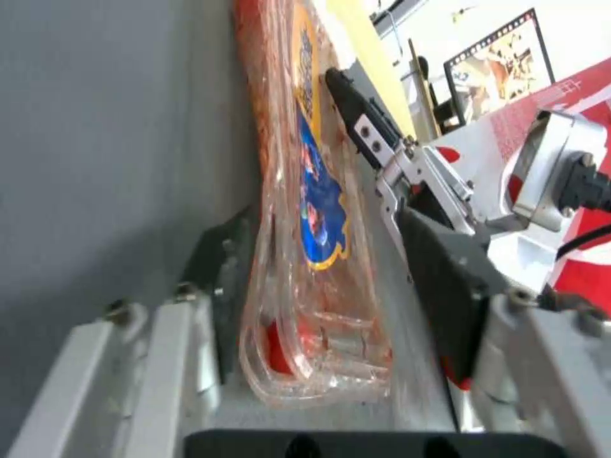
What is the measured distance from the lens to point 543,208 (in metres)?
0.151

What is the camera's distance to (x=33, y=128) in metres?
0.088

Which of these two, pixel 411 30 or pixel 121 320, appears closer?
pixel 121 320

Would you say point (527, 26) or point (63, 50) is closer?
point (63, 50)

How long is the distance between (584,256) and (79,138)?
37.1cm

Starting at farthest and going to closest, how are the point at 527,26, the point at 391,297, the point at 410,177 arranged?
the point at 527,26
the point at 391,297
the point at 410,177

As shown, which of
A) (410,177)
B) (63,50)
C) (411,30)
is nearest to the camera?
(63,50)

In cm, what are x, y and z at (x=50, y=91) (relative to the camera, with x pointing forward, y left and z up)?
(9.4, 7.8, 3.2)

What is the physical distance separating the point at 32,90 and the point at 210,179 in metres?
0.065

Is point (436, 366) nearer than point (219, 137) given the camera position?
No

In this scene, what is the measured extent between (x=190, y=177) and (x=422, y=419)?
0.269 metres

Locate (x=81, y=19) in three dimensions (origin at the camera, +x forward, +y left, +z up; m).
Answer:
(0.109, 0.079, 0.056)

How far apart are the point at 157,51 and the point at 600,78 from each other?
0.407 metres

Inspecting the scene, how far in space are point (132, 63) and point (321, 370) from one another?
4.68 inches

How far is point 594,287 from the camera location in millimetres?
279

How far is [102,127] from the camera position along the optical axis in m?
0.105

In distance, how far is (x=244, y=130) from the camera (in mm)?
172

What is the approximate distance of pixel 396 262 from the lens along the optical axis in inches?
13.51

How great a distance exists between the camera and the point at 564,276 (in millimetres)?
292

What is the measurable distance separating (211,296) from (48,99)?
0.229 feet

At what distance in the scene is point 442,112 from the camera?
1.491m

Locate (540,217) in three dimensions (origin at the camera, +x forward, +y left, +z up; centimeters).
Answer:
(15.3, -11.9, 0.5)

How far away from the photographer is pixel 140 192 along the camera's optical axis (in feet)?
0.362
